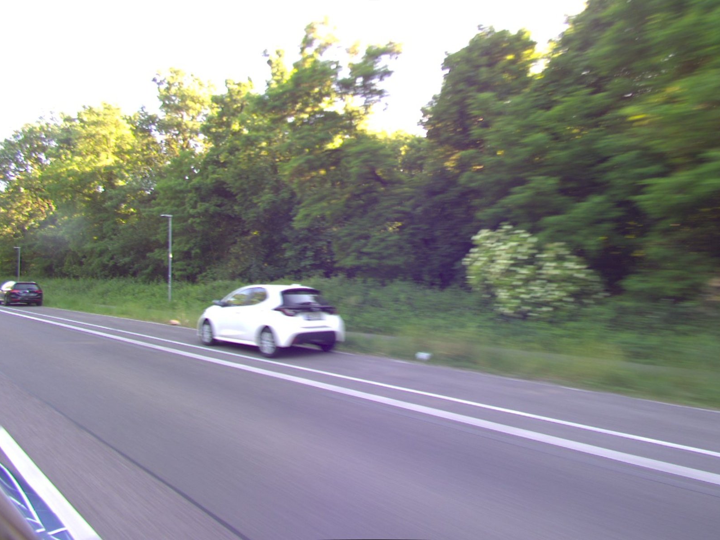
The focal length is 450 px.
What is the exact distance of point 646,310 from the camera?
10681mm

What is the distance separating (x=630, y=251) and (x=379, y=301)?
842 cm

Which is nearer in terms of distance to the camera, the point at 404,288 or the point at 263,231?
the point at 404,288

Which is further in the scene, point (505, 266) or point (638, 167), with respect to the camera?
point (505, 266)

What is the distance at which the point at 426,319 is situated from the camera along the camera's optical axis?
1408cm

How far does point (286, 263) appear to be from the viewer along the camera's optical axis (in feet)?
96.3

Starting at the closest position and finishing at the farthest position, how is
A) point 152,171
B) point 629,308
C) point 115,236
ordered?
point 629,308 < point 115,236 < point 152,171

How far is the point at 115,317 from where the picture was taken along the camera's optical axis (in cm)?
1976

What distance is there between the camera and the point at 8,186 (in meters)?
65.2

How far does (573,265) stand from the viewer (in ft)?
37.2

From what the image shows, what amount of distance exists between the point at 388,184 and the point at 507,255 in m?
9.22

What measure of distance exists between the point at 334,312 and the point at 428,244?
35.8 ft

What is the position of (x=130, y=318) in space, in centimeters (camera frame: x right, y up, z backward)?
(-961, -198, -1924)

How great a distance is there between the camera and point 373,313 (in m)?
16.0

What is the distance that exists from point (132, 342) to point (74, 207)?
3645 cm

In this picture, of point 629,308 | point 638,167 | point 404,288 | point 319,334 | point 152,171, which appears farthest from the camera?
point 152,171

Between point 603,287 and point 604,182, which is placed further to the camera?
point 604,182

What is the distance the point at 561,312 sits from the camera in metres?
11.6

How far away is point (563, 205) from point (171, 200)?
1123 inches

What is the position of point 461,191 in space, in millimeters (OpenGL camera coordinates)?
(3873, 2886, -16822)

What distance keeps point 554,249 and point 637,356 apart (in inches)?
138

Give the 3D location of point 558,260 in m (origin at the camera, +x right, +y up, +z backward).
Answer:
(5.22, 0.23, -11.59)

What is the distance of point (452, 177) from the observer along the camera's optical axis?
19.3 meters
